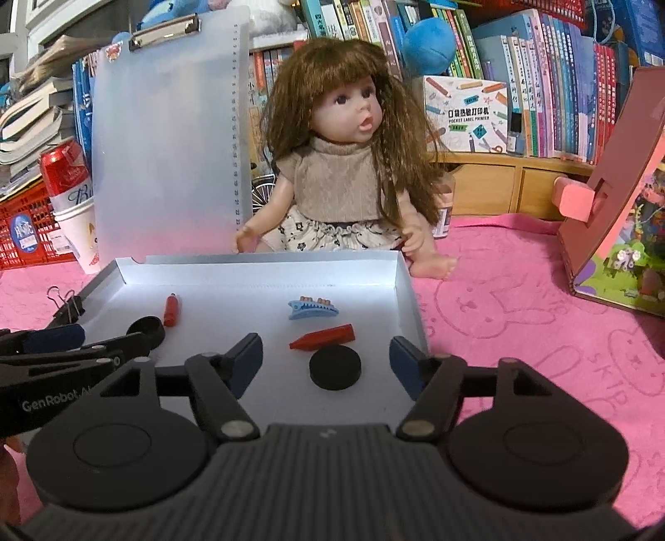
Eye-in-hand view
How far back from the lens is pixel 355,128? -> About 25.0 centimetres from the camera.
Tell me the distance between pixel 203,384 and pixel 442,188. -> roughly 29.8 centimetres
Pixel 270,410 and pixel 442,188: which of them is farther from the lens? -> Pixel 442,188 is farther.
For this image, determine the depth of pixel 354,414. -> About 16.3 centimetres.
